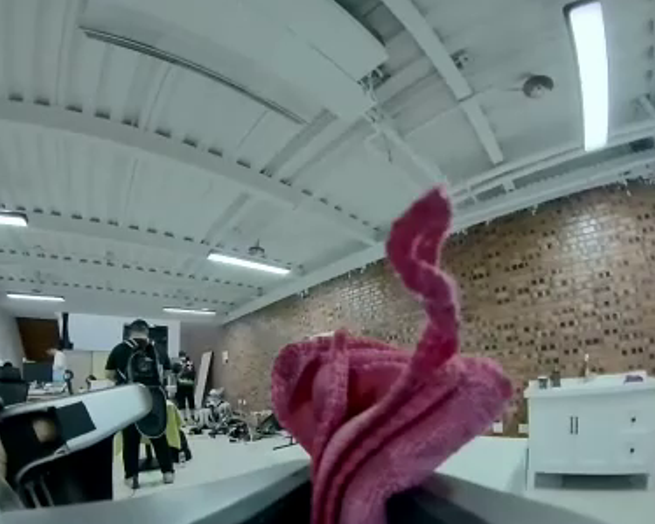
Compute the depth of the point at 566,295 in camera coordinates. Report lengths in feet.
Approximately 5.9 feet
Compute the depth of the point at 204,456 in camera coordinates. Report lengths in feet.
Approximately 8.6 feet
Compute the depth of the point at 521,312 in camera coordinates. Report lengths in feet.
Approximately 6.8 feet
